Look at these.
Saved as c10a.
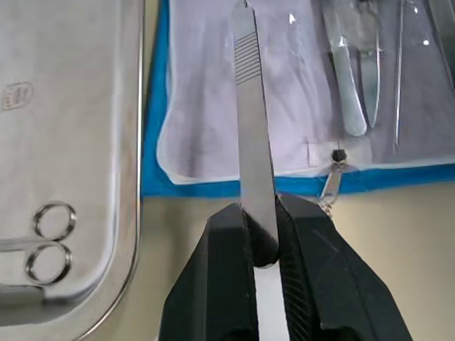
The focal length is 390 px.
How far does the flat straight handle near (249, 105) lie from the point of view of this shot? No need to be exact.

About 11 cm.

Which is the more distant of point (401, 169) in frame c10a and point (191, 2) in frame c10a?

Point (191, 2) in frame c10a.

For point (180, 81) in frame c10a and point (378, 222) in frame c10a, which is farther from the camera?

Point (180, 81) in frame c10a.

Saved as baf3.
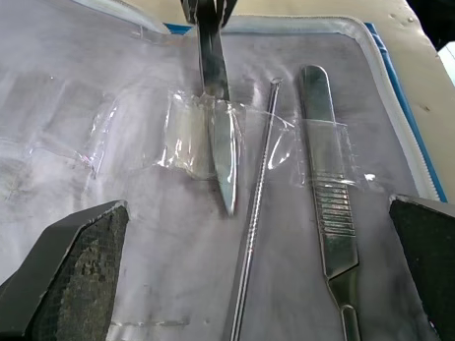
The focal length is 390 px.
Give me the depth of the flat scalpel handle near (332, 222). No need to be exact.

About 10 cm.

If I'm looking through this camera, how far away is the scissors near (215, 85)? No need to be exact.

About 13 cm.

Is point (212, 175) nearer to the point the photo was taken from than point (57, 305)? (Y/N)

N.

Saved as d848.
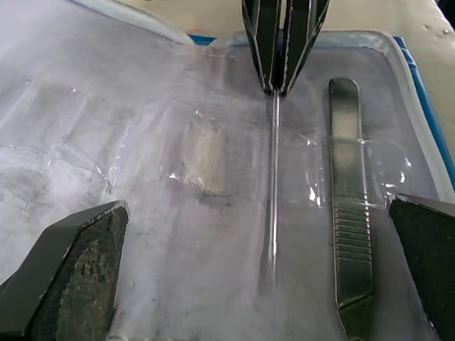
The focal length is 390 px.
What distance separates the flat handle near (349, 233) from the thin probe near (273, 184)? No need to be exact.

About 2 cm.

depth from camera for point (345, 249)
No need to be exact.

About 9 cm.

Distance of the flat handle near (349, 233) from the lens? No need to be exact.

About 10 cm.

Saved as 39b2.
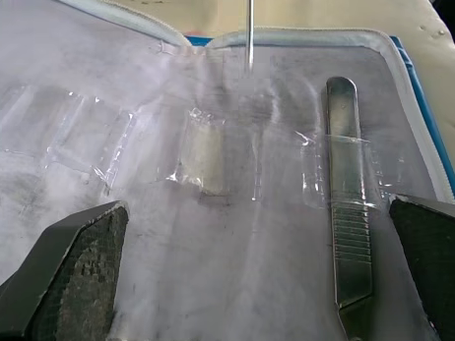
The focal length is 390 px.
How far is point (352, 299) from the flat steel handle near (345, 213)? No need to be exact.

About 2 cm.

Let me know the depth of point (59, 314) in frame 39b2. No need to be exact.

About 6 cm.

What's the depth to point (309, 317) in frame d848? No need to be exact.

About 8 cm.

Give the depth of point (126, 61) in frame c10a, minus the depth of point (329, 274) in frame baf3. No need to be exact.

13 cm.

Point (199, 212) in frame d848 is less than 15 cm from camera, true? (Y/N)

Y.

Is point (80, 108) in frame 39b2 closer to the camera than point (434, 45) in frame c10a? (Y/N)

Y.

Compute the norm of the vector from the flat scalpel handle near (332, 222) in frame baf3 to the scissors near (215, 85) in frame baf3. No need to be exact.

About 6 cm.

